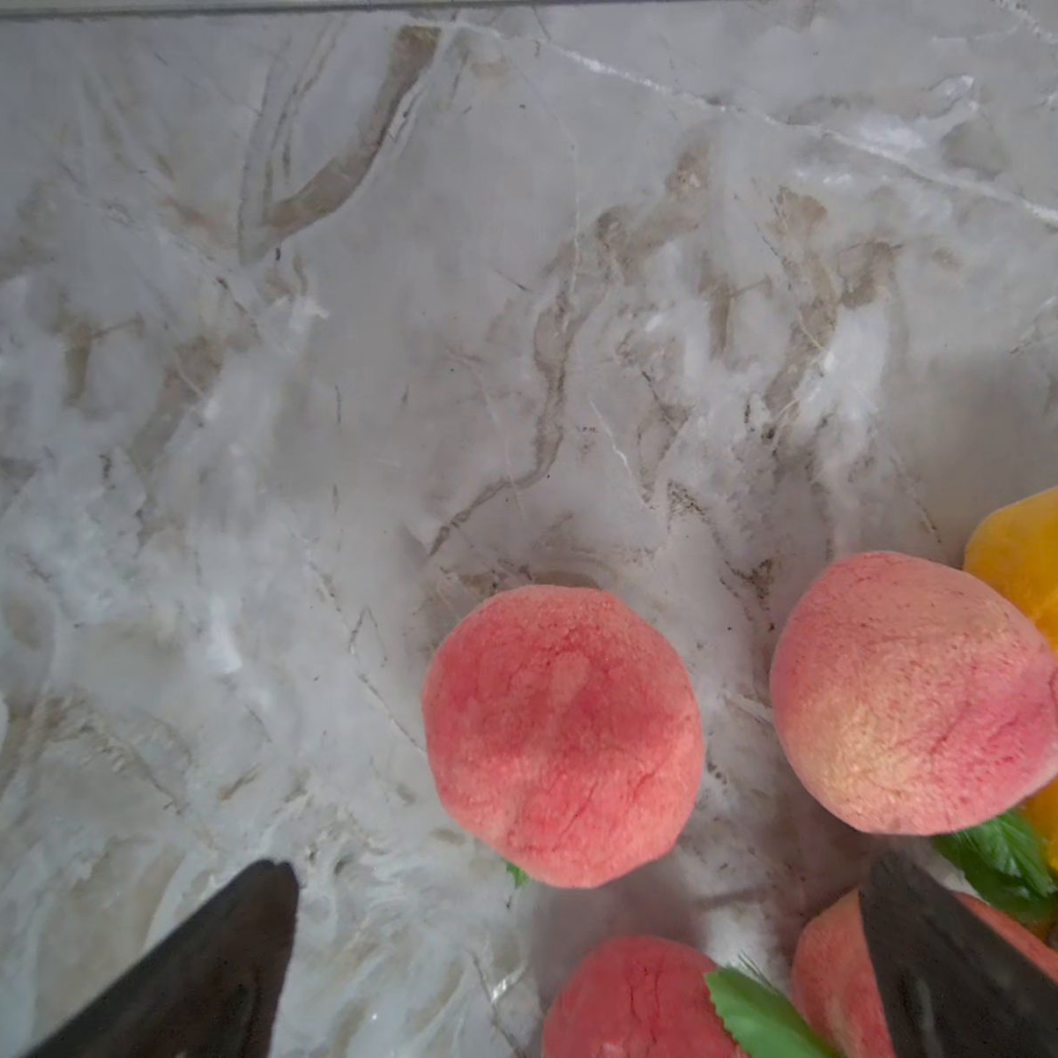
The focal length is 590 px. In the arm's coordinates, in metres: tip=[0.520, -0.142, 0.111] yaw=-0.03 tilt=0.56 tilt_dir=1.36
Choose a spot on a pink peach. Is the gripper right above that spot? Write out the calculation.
Pink peach: at (563, 738)
Where the gripper would land: (561, 817)
Gap right in the picture ≈ 0.001 m
Gap up in the picture ≈ 0.016 m
Picture right, in the arm's axes = (cos(yaw), sin(yaw)) = (cos(-0.03), sin(-0.03)) = (1.000, -0.030)
Picture up, in the arm's axes = (-sin(yaw), cos(yaw)) = (0.030, 1.000)
Move = gap right × picture right + gap up × picture up = 0.001 × (1.000, -0.030) + 0.016 × (0.030, 1.000) = (0.001, 0.016) m
Goal = tip + move = (0.520, -0.142) + (0.001, 0.016) = (0.521, -0.126) m
Length of the move = √(0.001² + 0.016²) = 0.016 m
Lined up (within 0.02 m)? 0.016 < 0.02, so yes
